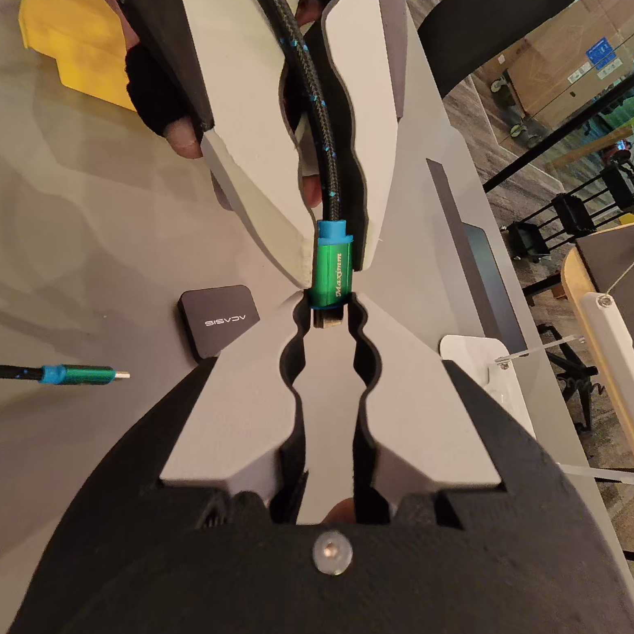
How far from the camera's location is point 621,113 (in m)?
4.22

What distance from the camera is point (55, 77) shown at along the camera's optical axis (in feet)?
0.97

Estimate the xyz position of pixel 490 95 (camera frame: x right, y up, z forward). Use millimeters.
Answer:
(1800, 2277, 3373)

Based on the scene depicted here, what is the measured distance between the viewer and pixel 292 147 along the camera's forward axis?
10.5 cm

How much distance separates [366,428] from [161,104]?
0.383 ft

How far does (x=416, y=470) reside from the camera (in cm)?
6.3

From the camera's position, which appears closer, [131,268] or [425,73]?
[131,268]

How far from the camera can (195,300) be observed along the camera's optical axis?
27.2cm

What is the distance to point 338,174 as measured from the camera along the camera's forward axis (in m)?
0.12

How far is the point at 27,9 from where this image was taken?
241 millimetres

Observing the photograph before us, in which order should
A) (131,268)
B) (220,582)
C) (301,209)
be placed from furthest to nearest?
1. (131,268)
2. (301,209)
3. (220,582)

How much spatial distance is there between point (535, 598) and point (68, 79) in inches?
16.31

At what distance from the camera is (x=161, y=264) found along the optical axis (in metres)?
0.28

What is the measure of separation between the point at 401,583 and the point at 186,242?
304 millimetres

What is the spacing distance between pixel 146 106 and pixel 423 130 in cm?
66.8

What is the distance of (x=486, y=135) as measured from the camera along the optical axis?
2.88 m

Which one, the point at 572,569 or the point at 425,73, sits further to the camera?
the point at 425,73

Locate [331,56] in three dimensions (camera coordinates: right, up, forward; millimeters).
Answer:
(5, 84, 109)

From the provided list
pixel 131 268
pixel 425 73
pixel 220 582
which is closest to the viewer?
pixel 220 582

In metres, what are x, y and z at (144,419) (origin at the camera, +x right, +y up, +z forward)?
(-0.039, -0.024, 0.076)

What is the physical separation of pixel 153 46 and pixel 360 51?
66 millimetres

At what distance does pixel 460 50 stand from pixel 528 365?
97.9 cm
